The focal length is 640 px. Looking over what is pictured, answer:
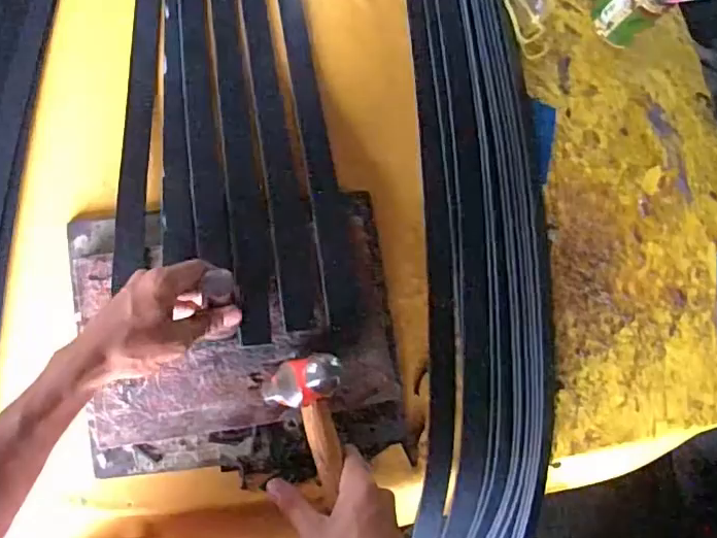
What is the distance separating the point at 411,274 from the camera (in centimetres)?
65.4

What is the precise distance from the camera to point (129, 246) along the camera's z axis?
1.828ft

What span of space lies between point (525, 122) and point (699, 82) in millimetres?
372

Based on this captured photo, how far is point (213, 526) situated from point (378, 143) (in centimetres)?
42.7

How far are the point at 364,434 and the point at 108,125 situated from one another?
399mm

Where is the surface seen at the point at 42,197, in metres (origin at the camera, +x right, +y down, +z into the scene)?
(-0.305, -0.075, 0.563)

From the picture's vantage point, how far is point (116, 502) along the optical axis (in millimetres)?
530

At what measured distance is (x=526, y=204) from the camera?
0.686 meters

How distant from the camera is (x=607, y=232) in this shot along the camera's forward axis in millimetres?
732

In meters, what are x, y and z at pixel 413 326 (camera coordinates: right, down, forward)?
(0.056, 0.057, 0.641)

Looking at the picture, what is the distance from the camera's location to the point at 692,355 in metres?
0.732

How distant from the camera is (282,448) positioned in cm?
57.2

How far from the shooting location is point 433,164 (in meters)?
0.692

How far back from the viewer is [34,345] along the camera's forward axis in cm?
53.0

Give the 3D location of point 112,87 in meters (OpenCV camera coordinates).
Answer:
(-0.248, -0.195, 0.609)

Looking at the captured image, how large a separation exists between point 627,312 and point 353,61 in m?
0.427

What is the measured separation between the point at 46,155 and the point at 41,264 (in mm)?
116
